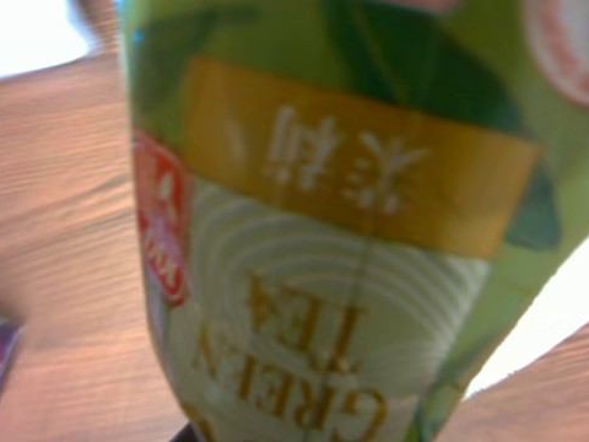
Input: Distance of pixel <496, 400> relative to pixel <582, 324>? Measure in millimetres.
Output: about 93 millimetres
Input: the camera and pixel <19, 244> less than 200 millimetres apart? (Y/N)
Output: N
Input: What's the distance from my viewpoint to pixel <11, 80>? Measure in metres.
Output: about 0.303 metres
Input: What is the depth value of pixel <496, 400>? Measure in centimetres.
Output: about 31.5 centimetres
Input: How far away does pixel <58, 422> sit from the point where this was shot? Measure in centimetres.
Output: about 30.6 centimetres
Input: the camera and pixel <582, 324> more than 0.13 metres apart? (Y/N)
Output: Y
